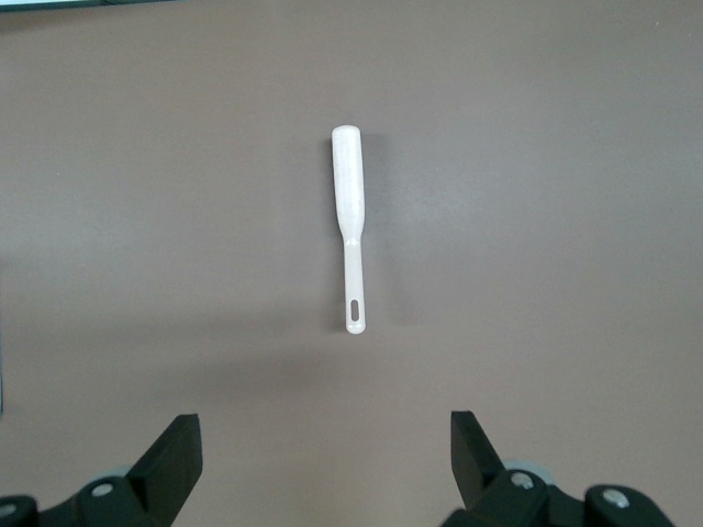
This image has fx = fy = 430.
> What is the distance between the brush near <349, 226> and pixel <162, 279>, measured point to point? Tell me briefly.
It comes to 293 mm.
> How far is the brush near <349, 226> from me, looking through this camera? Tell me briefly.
Approximately 569 mm.
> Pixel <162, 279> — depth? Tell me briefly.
Approximately 625 mm.
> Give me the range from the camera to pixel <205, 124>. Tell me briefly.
About 613 mm from the camera.
